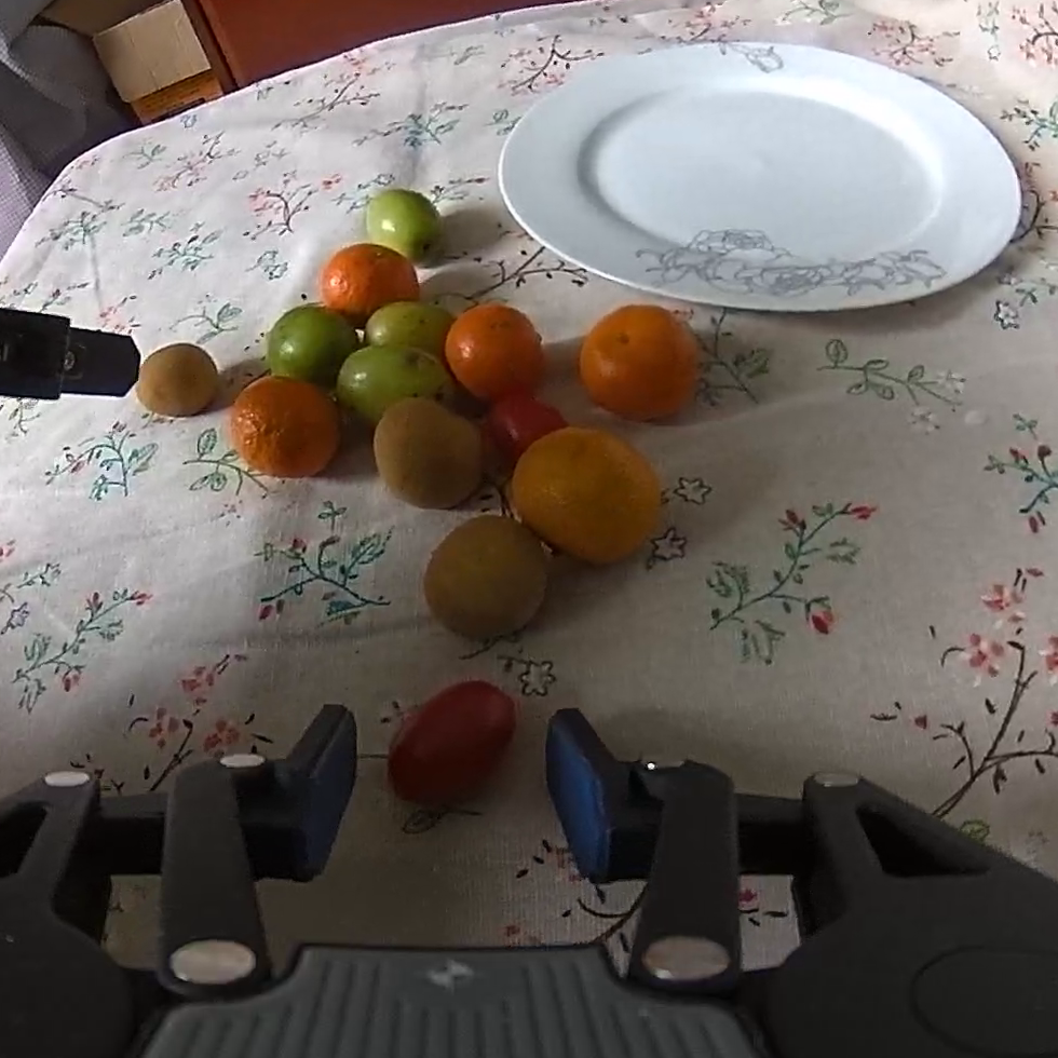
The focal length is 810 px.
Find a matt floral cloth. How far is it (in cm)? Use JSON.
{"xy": [989, 548], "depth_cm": 16.7}
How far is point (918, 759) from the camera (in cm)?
14.5
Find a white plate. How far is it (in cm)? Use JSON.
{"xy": [791, 178], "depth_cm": 26.4}
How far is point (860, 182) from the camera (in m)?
0.25
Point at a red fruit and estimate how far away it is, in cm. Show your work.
Location: (456, 738)
Edge pixels: (412, 802), (490, 684)
Span in pixels = sqrt((490 - 412)^2 + (802 - 684)^2) = 141 px
True span ≈ 3.0 cm
Distance from the camera = focal length * true span / span in pixels = 810 * 3.0 / 141 = 17.2 cm
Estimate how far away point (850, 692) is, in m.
0.16
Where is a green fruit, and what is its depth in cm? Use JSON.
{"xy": [402, 217], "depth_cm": 27.7}
